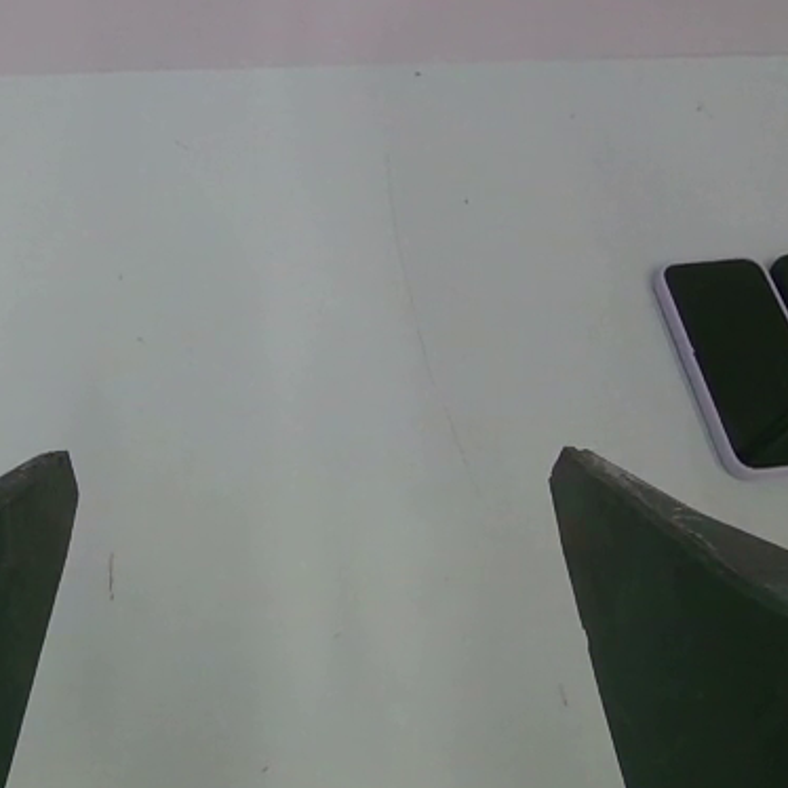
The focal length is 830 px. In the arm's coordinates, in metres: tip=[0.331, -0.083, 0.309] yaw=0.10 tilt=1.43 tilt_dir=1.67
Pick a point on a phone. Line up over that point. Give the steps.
Phone: pixel (772, 420)
Going straight down, the gripper lands at: (299, 706)
Offset right in the picture ≈ 0.277 m
Offset up in the picture ≈ 0.156 m
Picture right, in the arm's axes = (cos(yaw), sin(yaw)) = (cos(0.10), sin(0.10)) = (0.995, 0.100)
Picture up, in the arm's axes = (-sin(yaw), cos(yaw)) = (-0.100, 0.995)
Move = offset right × picture right + offset up × picture up = 0.277 × (0.995, 0.100) + 0.156 × (-0.100, 0.995) = (0.260, 0.183) m
New position = tip + move = (0.331, -0.083) + (0.260, 0.183) = (0.591, 0.100) m
Distance to move = √(0.260² + 0.183²) = 0.318 m
Already lined up (within 0.02 m)? 0.318 ≥ 0.02, so no
